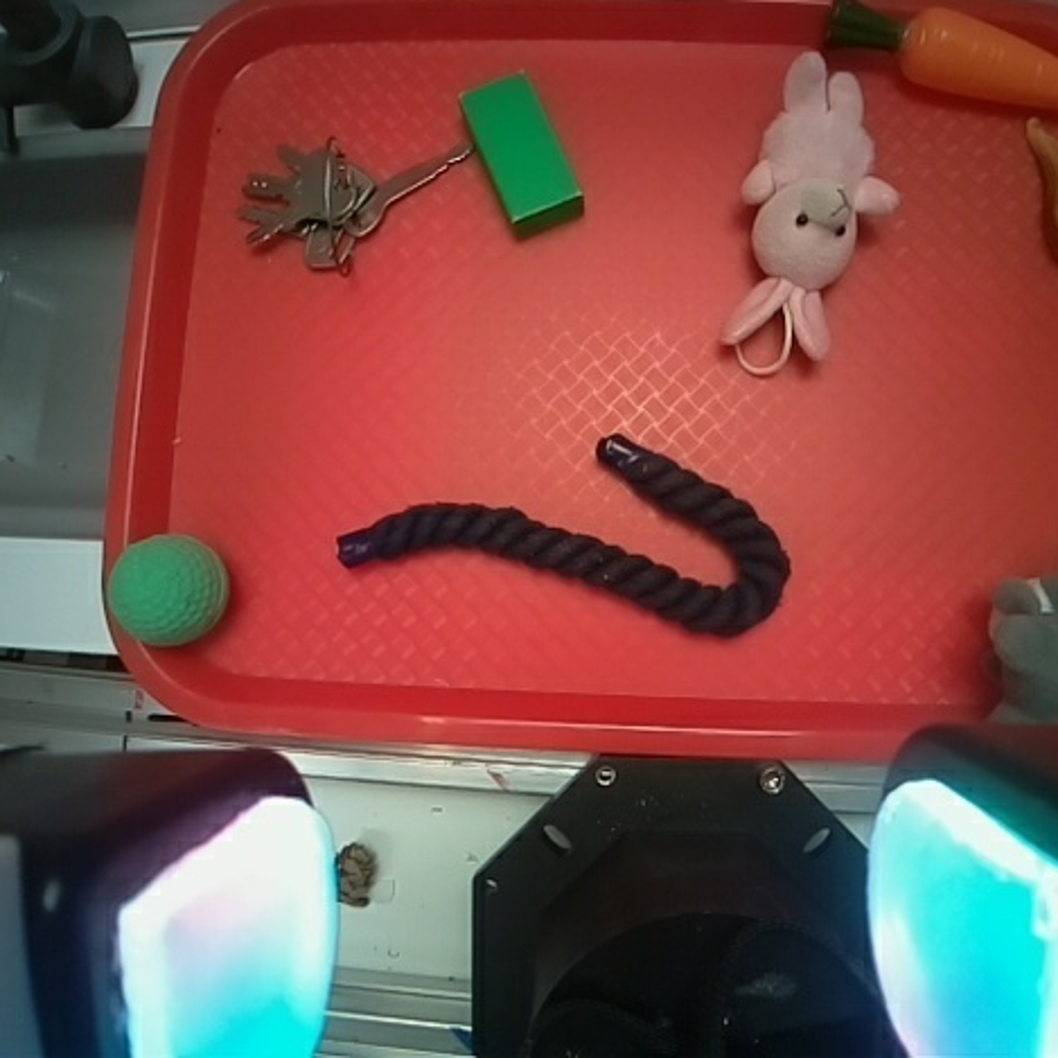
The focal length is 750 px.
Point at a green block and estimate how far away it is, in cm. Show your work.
Pixel: (524, 152)
Edge pixels: (487, 84), (554, 225)
Size in pixels = sqrt((554 - 487)^2 + (225 - 84)^2) = 156 px
Actual size: about 6.3 cm
Distance = focal length * actual size / size in pixels = 750 * 6.3 / 156 = 30.3 cm
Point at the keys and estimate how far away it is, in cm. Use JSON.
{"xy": [319, 199], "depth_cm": 29.4}
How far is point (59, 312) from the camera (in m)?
0.318
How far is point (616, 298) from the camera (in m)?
0.292
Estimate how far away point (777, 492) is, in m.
0.284
